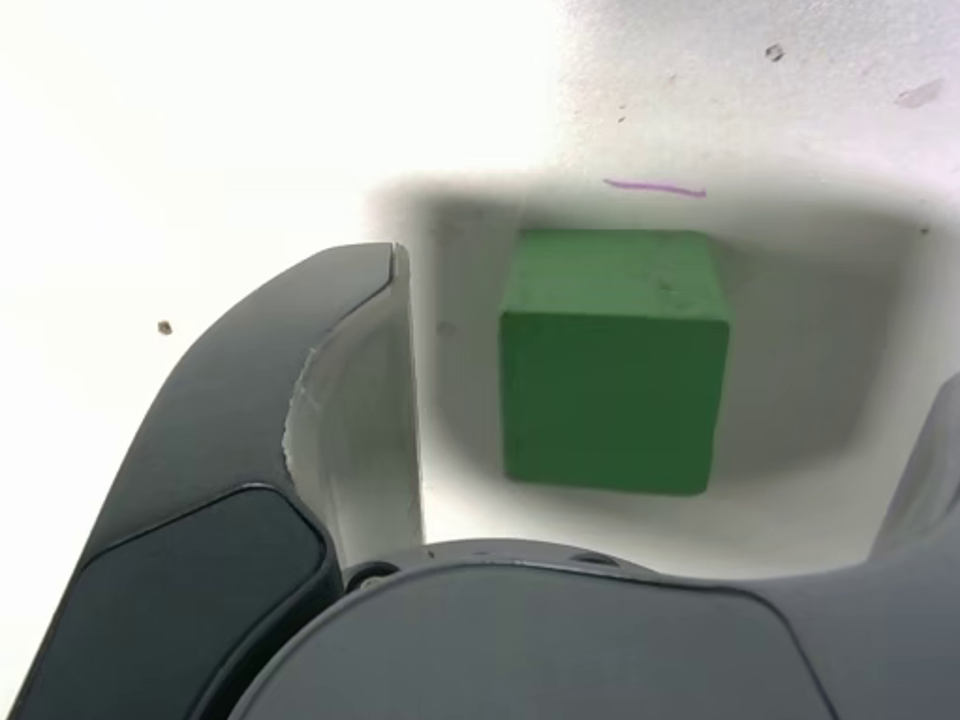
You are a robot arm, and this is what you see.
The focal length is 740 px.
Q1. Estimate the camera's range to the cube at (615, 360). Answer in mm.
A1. 137 millimetres

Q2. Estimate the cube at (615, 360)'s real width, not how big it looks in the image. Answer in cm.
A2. 4.1 centimetres

